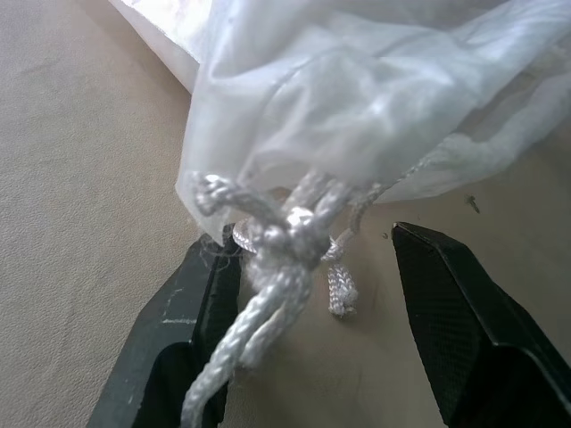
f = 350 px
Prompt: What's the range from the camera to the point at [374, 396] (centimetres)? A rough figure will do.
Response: About 9 centimetres.

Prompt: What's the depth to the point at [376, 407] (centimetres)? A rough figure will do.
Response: About 9 centimetres.

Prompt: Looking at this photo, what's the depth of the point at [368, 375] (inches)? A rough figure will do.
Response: About 4 inches.

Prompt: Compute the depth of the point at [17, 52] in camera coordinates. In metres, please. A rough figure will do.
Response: About 0.11 metres.

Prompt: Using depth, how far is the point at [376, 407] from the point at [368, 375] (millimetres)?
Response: About 8 millimetres.

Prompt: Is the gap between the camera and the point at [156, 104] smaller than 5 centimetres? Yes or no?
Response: No.

